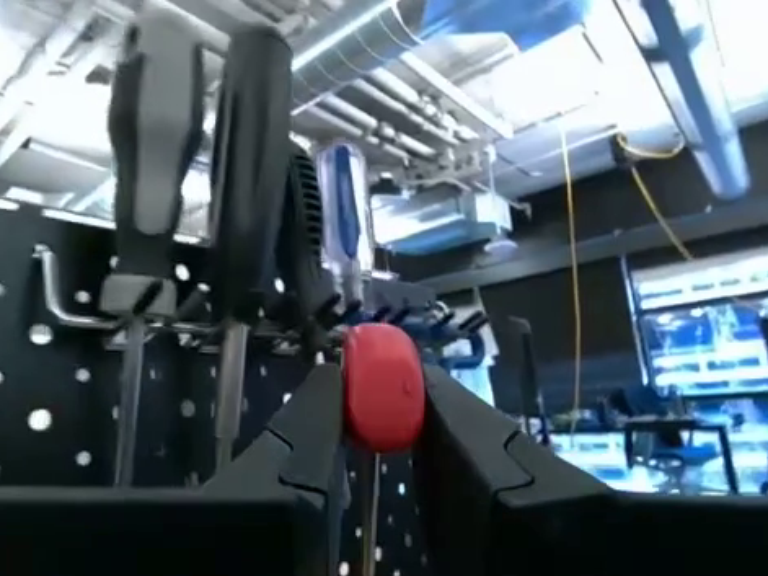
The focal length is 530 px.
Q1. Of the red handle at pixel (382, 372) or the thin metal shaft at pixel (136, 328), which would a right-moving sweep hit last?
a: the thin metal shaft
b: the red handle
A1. b

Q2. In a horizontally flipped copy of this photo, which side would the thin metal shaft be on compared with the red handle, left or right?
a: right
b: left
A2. a

